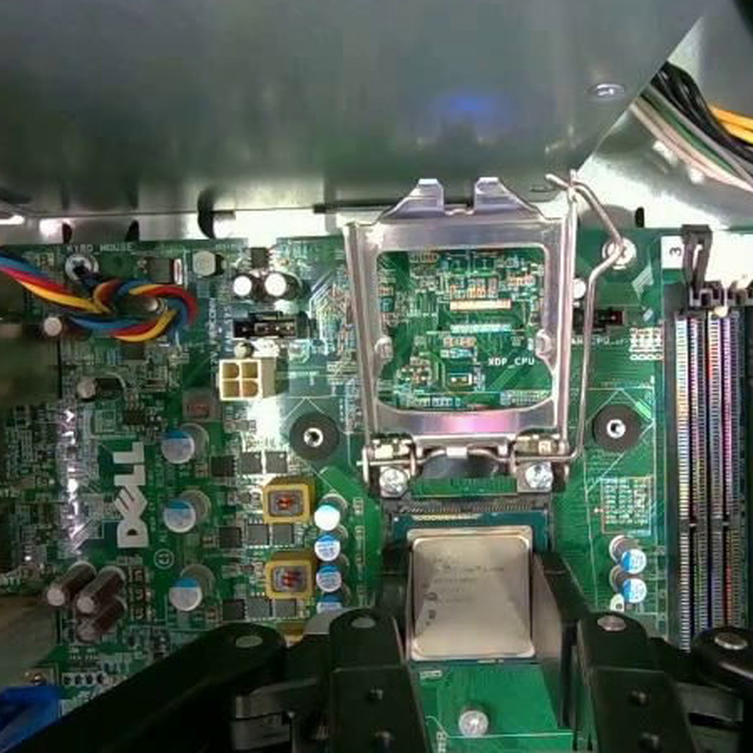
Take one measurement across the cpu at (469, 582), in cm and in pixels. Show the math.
True span ≈ 3.2 cm
Edge pixels: (469, 528), (471, 658)
Span in the image = sqrt((471 - 469)^2 + (658 - 528)^2) = 130 px
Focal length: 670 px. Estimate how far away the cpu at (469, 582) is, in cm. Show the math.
Distance = focal length * true span / span in the image = 670 * 3.2 / 130 = 16.5 cm
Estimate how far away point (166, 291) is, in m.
0.141
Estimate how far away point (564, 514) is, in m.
0.167
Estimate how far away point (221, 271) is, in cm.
16.3
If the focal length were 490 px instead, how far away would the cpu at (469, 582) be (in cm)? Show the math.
Distance = focal length * true span / span in the image = 490 * 3.2 / 130 = 12.1 cm
